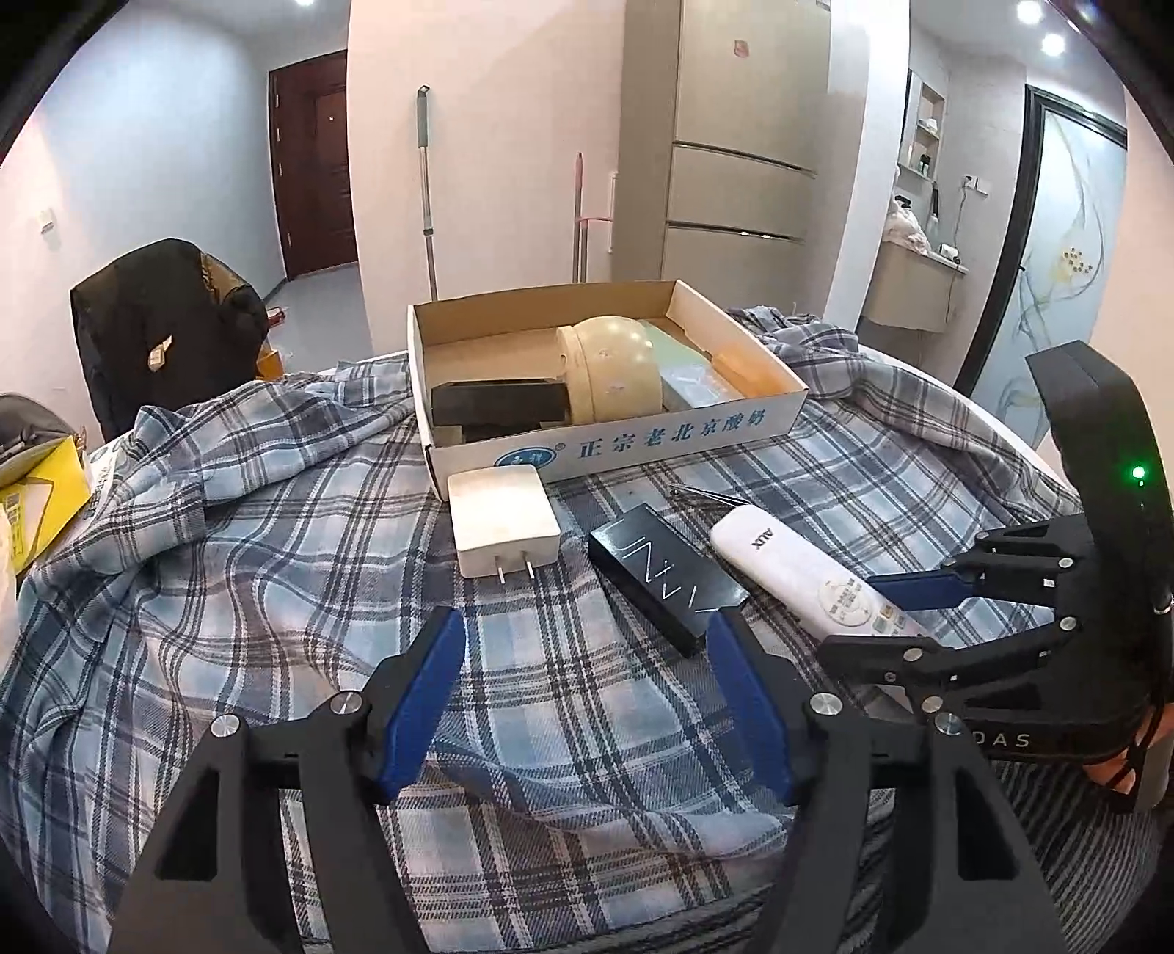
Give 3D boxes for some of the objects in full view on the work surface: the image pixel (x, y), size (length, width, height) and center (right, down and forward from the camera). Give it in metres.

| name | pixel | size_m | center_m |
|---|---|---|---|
| white power adapter | [504, 519] | [0.048, 0.043, 0.021] | [-0.039, 0.021, 0.203] |

